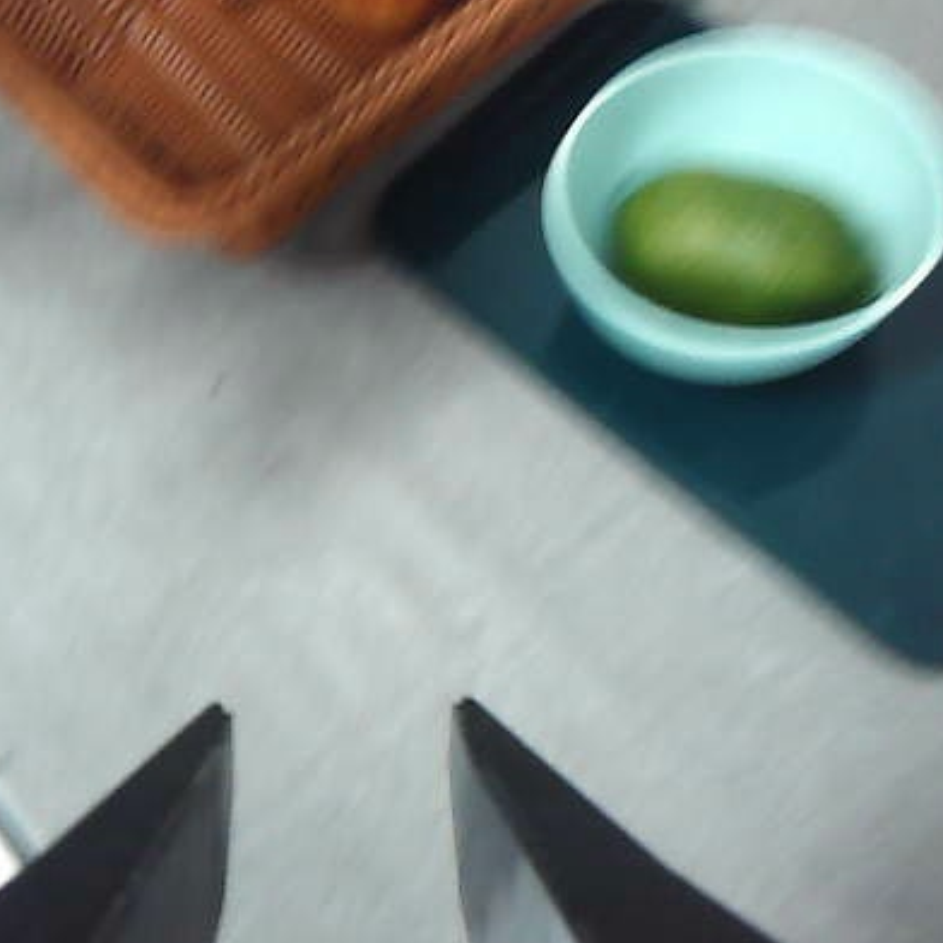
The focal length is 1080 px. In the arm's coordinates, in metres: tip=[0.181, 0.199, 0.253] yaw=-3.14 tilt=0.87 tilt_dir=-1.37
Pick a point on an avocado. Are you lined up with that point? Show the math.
Avocado: pixel (744, 248)
Where the gripper would land if lowered straight down: (506, 930)
Error right in the picture ≈ 0.090 m
Error up in the picture ≈ 0.191 m
Picture right, in the arm's axes = (cos(yaw), sin(yaw)) = (cos(-3.14), sin(-3.14)) = (-1.000, -0.002)
Picture up, in the arm's axes = (-sin(yaw), cos(yaw)) = (0.002, -1.000)
Move = error right · picture right + error up · picture up = 0.090 · (-1.000, -0.002) + 0.191 · (0.002, -1.000) = (-0.090, -0.191) m
New position = tip + move = (0.181, 0.199) + (-0.090, -0.191) = (0.091, 0.008) m
Length of the move = √((-0.090)² + (-0.191)²) = 0.211 m
Lined up (within 0.02 m)? 0.211 ≥ 0.02, so no
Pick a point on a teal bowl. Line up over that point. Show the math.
Teal bowl: pixel (607, 193)
Where the gripper would land if lowered straight down: (506, 930)
Error right in the picture ≈ 0.054 m
Error up in the picture ≈ 0.239 m
Picture right, in the arm's axes = (cos(yaw), sin(yaw)) = (cos(-3.14), sin(-3.14)) = (-1.000, -0.002)
Picture up, in the arm's axes = (-sin(yaw), cos(yaw)) = (0.002, -1.000)
Move = error right · picture right + error up · picture up = 0.054 · (-1.000, -0.002) + 0.239 · (0.002, -1.000) = (-0.054, -0.239) m
New position = tip + move = (0.181, 0.199) + (-0.054, -0.239) = (0.127, -0.040) m
Length of the move = √((-0.054)² + (-0.239)²) = 0.245 m
Lined up before moving (within 0.02 m)? 0.245 ≥ 0.02, so no
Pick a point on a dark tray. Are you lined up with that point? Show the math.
Dark tray: pixel (896, 484)
Where the gripper would land if lowered straight down: (506, 930)
Error right in the picture ≈ 0.133 m
Error up in the picture ≈ 0.131 m
Picture right, in the arm's axes = (cos(yaw), sin(yaw)) = (cos(-3.14), sin(-3.14)) = (-1.000, -0.002)
Picture up, in the arm's axes = (-sin(yaw), cos(yaw)) = (0.002, -1.000)
Move = error right · picture right + error up · picture up = 0.133 · (-1.000, -0.002) + 0.131 · (0.002, -1.000) = (-0.133, -0.131) m
New position = tip + move = (0.181, 0.199) + (-0.133, -0.131) = (0.048, 0.068) m
Length of the move = √((-0.133)² + (-0.131)²) = 0.187 m
Lined up (within 0.02 m)? 0.187 ≥ 0.02, so no
